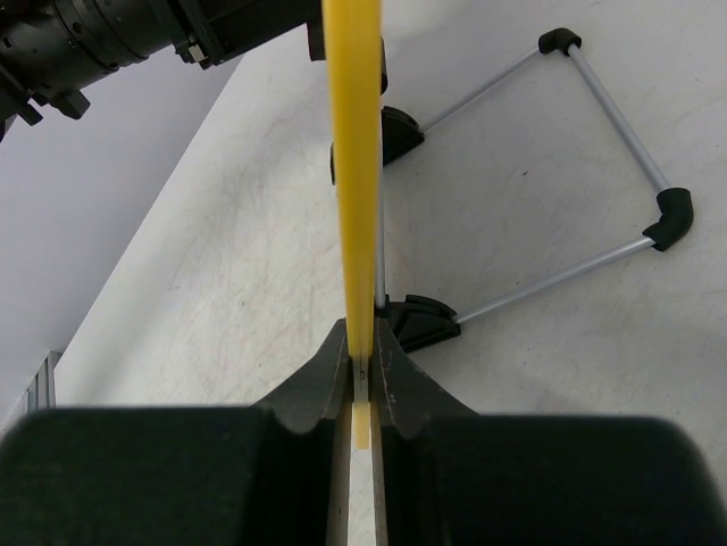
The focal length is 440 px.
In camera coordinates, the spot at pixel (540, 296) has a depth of 0.203 meters.
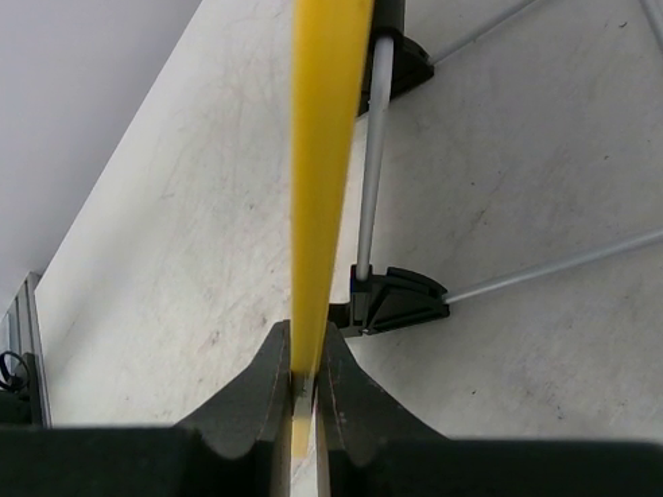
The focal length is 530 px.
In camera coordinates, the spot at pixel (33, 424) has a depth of 0.493 meters.
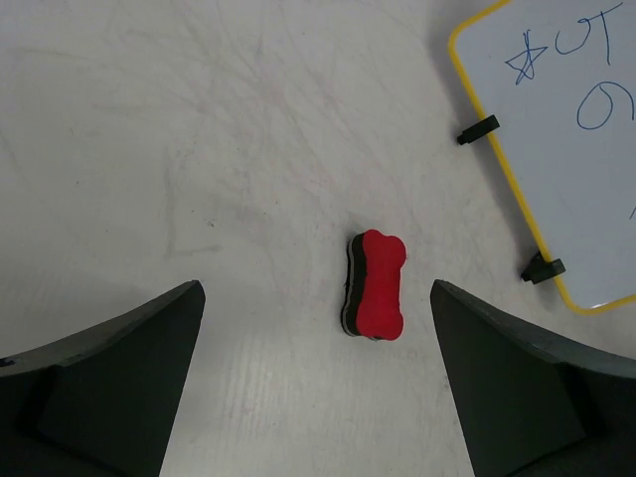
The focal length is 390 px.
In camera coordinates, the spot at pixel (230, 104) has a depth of 0.246 meters.
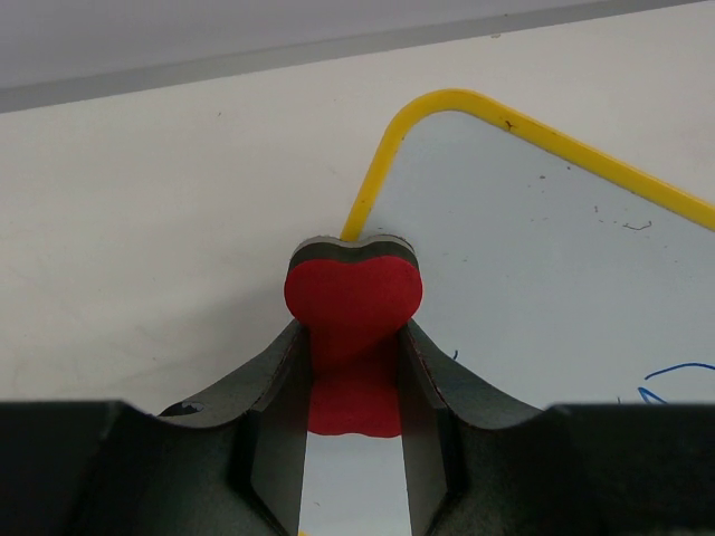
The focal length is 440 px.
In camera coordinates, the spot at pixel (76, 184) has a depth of 0.269 meters.
